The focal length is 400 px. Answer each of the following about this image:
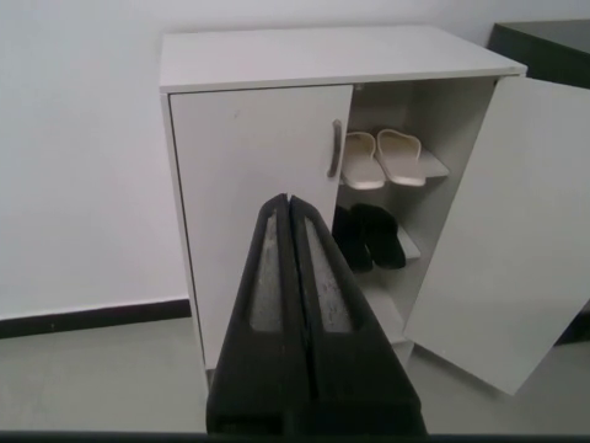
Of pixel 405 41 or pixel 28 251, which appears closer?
pixel 405 41

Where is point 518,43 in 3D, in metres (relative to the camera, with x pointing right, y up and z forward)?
(0.463, 0.371, 0.888)

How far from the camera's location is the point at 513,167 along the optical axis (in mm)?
748

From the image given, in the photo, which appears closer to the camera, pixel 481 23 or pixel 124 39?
pixel 124 39

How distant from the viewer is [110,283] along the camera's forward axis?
1134 mm

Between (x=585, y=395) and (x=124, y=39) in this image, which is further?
(x=585, y=395)

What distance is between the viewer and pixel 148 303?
1209mm

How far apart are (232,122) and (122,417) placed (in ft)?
2.879

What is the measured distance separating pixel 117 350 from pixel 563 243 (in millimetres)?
1145

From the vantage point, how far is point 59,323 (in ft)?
3.806

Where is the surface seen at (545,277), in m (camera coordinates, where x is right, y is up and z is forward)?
(0.475, -0.107, 0.811)

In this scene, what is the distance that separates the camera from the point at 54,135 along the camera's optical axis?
0.840m

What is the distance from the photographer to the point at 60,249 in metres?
1.019

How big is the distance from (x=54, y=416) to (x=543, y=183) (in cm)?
124.9

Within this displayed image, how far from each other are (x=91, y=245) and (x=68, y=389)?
0.417 meters

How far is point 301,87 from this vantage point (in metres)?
0.594

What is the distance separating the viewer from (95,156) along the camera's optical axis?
0.893 m

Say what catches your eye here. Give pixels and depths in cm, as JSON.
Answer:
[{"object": "cabinet", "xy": [331, 55], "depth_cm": 67.6}]
